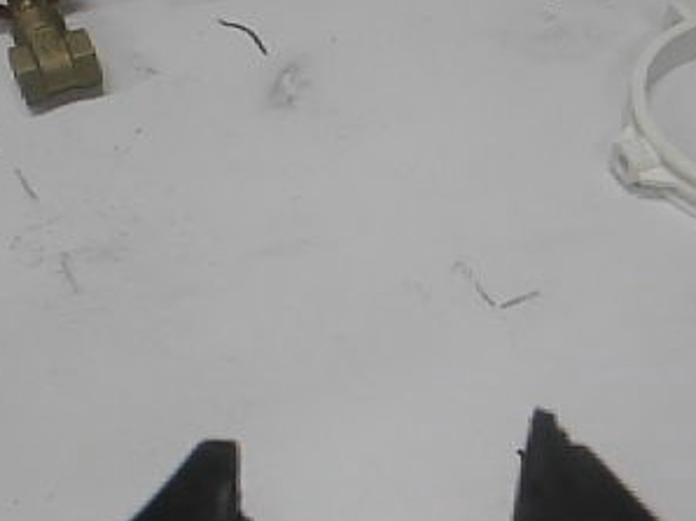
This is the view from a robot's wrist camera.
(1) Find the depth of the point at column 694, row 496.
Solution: 375 millimetres.
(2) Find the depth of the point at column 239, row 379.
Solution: 409 millimetres.
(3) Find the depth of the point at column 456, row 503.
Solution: 376 millimetres.
